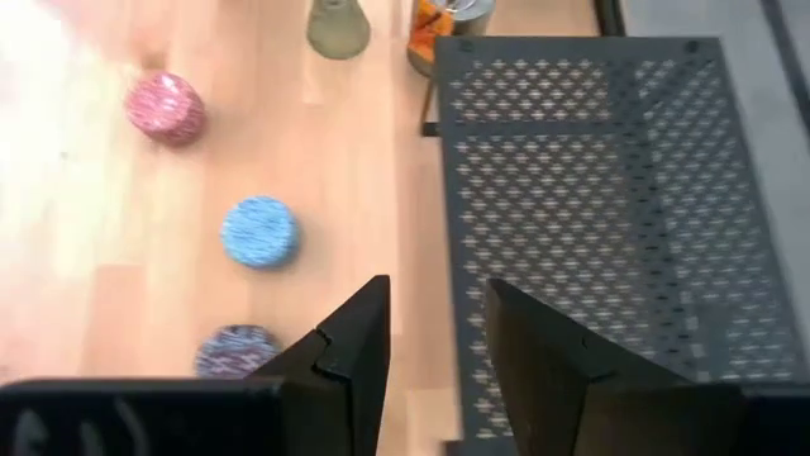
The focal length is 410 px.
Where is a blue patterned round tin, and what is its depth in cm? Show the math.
Pixel: (261, 231)
Endpoints: (220, 233), (299, 233)
Size in the image = 299 − 220 = 79 px
True size ≈ 6.6 cm
Distance from the camera = focal length × true size ÷ size in the image = 410 × 6.6 ÷ 79 = 34.3 cm
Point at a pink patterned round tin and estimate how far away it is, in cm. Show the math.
Pixel: (166, 104)
Endpoints: (146, 134), (189, 84)
Size in the image = √((189 − 146)² + (134 − 84)²) = 66 px
True size ≈ 6.0 cm
Distance from the camera = focal length × true size ÷ size in the image = 410 × 6.0 ÷ 66 = 37.3 cm
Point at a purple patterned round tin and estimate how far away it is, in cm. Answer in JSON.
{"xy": [238, 351], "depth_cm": 32.7}
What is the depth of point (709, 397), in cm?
3.9
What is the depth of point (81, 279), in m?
0.375
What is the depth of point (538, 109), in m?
0.287
